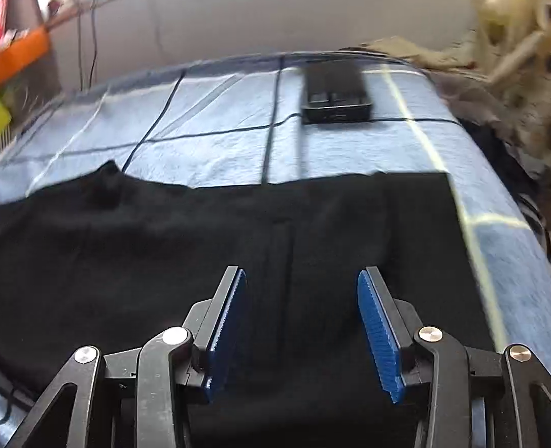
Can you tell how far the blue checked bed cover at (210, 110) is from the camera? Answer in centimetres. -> 37.5 centimetres.
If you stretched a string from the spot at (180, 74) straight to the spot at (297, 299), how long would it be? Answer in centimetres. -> 43.2 centimetres.
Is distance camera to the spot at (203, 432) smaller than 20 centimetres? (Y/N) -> Y.
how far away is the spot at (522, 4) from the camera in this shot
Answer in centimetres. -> 33.0 centimetres.
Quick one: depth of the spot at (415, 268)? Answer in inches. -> 6.5 inches.
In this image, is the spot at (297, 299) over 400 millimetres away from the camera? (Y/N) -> N.
